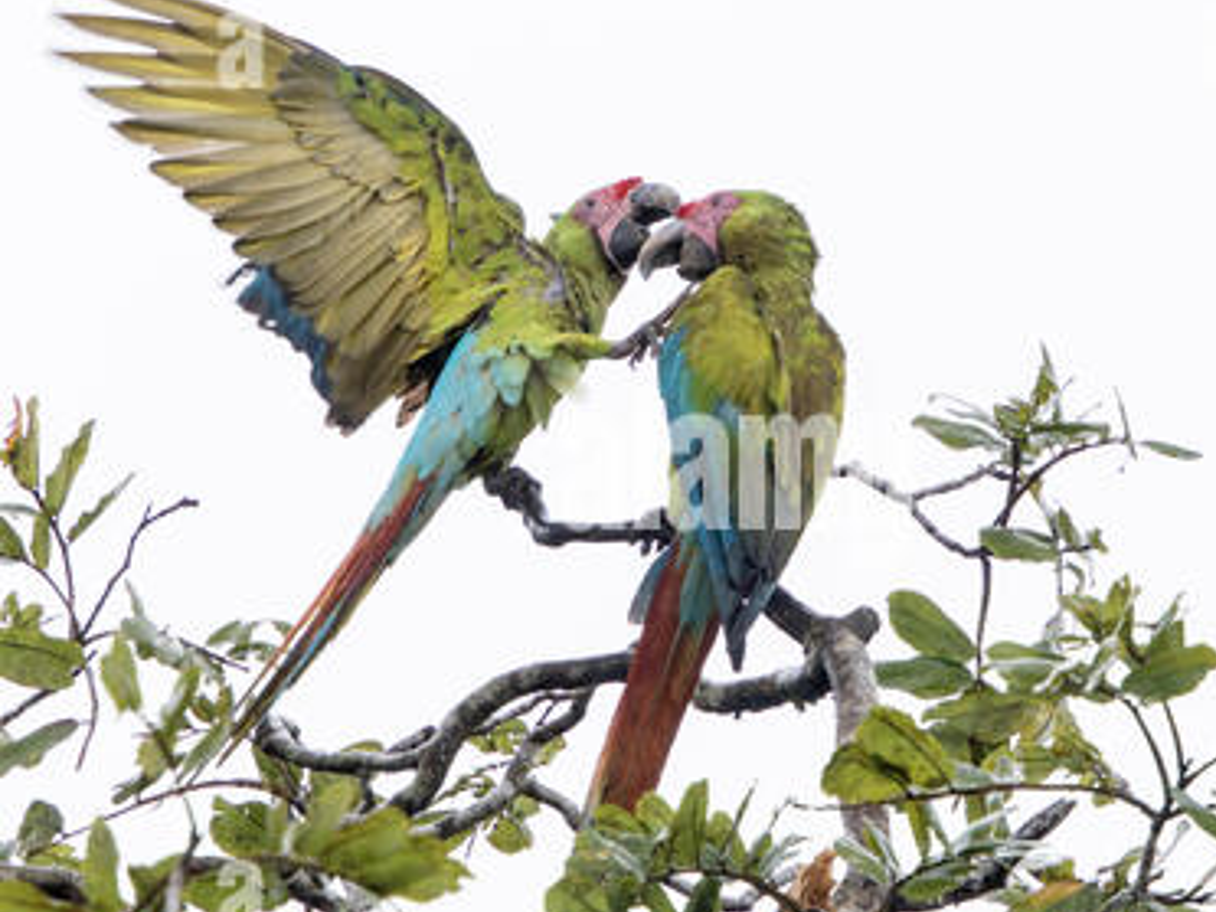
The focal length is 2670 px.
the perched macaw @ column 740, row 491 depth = 2.65 metres.
